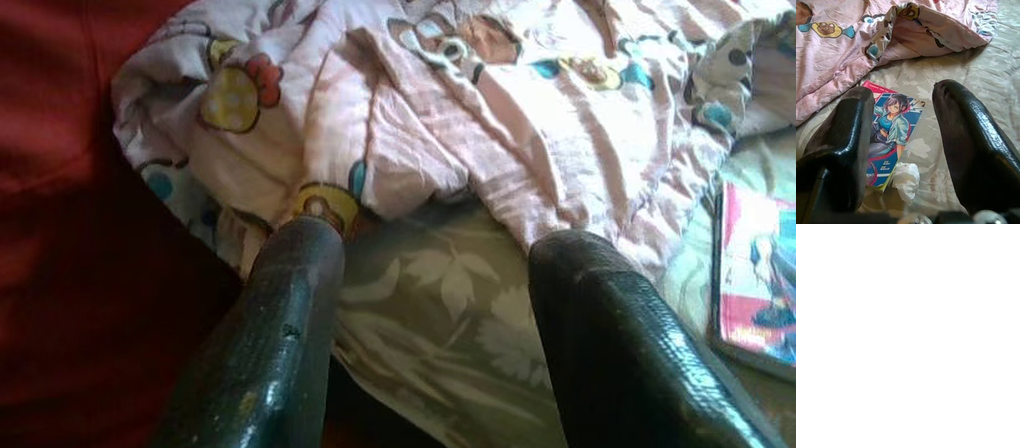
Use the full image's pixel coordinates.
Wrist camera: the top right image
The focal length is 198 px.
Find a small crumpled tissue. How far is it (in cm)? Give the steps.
Location: (906, 181)
Opposite edges: (903, 200), (907, 163)
Size in the image = √((907 - 903)² + (200 - 163)²) = 37 px
Real size ≈ 5.8 cm
Depth = focal length × real size / size in the image = 198 × 5.8 / 37 = 31.0 cm
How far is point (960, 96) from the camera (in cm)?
7.4
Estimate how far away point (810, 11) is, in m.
0.600
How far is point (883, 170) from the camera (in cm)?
32.6
